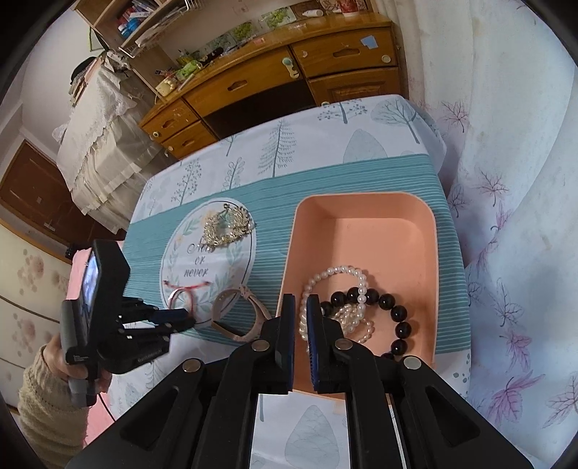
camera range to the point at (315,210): 23 cm
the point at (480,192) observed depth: 32 cm
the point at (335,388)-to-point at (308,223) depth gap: 15 cm
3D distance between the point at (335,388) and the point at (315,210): 18 cm
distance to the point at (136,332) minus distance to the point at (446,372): 3 cm
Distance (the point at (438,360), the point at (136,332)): 29 cm
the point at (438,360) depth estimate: 15 cm
